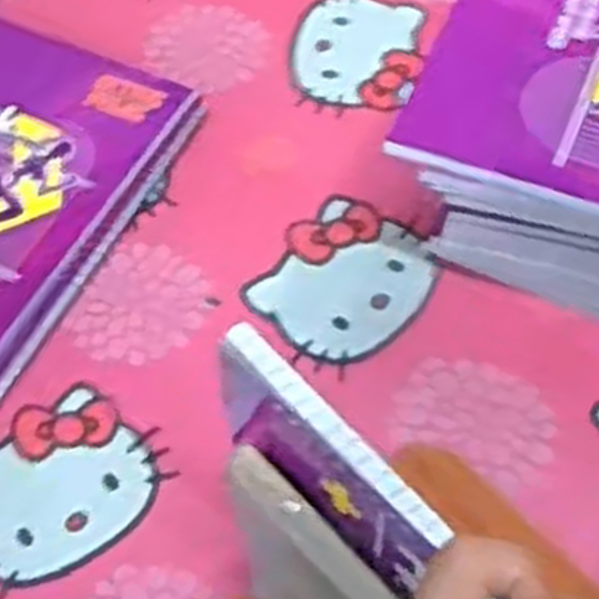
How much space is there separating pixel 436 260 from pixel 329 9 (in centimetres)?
17.3

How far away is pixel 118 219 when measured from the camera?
554mm

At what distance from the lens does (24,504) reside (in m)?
0.492

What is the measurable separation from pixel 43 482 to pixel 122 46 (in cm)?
24.2

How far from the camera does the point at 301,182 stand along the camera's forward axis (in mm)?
567

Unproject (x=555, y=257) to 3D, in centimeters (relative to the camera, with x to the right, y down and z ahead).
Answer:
(10.7, -1.8, 48.7)

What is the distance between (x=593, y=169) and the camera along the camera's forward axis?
0.447 m

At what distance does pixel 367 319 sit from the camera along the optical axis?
528mm

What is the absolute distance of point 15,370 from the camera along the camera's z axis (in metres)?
0.517

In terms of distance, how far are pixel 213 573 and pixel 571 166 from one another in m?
0.210

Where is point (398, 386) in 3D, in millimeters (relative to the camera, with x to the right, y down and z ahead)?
(42, 37, 507)

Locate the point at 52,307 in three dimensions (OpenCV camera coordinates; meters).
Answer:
(-0.110, 0.003, 0.529)

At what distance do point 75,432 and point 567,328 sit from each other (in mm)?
216

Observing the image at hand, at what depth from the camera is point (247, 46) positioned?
0.620 meters

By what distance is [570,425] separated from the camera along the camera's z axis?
0.489 metres

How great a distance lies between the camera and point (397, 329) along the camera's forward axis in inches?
20.67

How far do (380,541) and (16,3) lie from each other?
418 mm

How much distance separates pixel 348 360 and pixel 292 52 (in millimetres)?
188
